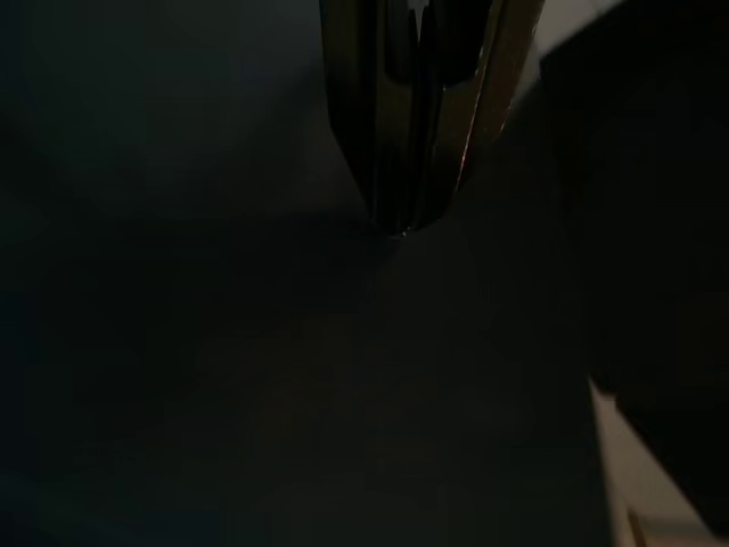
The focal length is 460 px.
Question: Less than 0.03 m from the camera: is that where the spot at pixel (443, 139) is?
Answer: nope

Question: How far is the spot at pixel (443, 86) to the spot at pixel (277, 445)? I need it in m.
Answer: 0.066

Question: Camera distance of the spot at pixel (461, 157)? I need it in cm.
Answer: 7.3

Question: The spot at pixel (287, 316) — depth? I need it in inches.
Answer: 3.6

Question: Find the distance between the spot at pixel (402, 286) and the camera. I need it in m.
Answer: 0.102

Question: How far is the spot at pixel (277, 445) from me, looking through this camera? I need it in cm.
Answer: 8.3

